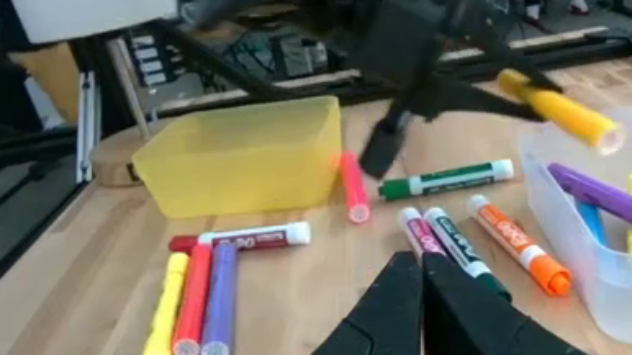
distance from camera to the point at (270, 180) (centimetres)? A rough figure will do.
Approximately 50 centimetres.

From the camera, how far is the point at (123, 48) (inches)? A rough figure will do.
Roughly 27 inches from the viewpoint.

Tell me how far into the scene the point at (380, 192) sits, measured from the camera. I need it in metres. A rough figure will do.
I'd say 0.48 metres.

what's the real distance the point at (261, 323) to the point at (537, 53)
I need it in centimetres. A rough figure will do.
It comes to 61 centimetres.

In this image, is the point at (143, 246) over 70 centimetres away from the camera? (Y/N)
N

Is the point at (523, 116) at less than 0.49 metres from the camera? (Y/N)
Y

